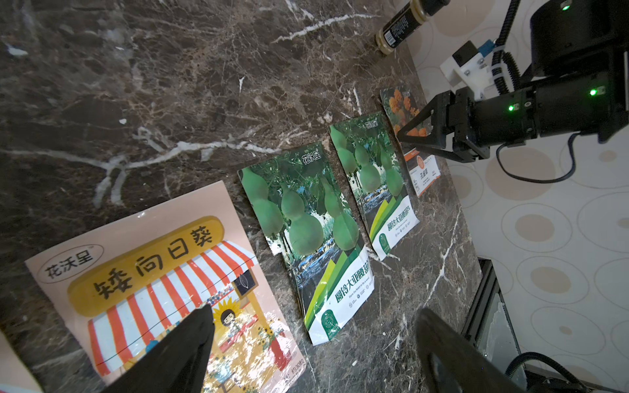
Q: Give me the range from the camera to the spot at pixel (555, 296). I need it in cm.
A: 46.7 centimeters
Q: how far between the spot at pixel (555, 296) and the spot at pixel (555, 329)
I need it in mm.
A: 80 millimeters
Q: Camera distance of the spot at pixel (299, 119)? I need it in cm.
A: 24.8 centimeters
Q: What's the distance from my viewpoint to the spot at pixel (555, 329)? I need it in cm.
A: 48.5 centimeters
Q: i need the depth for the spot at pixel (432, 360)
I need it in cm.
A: 8.3 centimeters
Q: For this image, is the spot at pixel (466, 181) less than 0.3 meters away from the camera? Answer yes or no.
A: No
